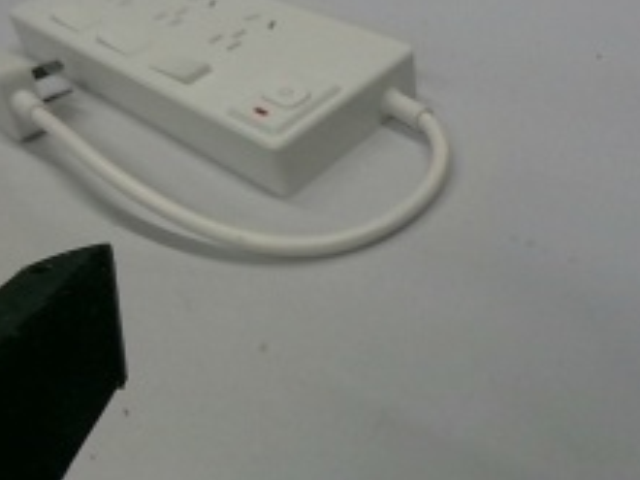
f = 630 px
Which object has the greater depth, point (501, 408) or point (7, 266)?
Answer:
Point (7, 266).
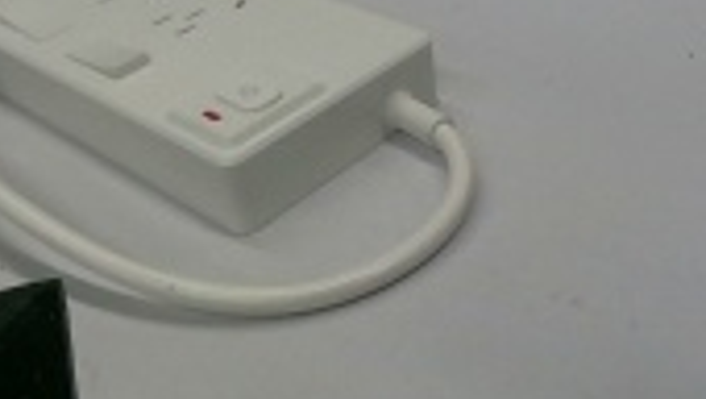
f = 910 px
Which object has the greater depth, point (330, 39) or point (234, 255)?
Answer:
Point (330, 39).
